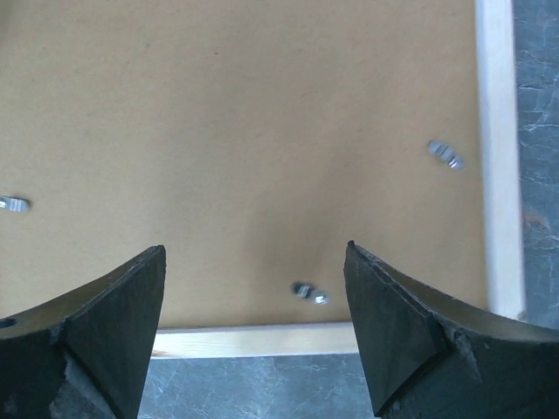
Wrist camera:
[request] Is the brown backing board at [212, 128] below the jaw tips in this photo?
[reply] no
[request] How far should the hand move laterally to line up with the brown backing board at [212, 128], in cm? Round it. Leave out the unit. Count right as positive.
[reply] -3
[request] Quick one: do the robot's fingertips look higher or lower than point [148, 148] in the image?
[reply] lower
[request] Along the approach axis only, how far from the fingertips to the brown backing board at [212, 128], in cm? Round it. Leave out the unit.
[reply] 11
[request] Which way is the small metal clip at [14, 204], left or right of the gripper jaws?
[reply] left
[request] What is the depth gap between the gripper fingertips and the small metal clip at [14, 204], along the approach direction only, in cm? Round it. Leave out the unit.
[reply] 7
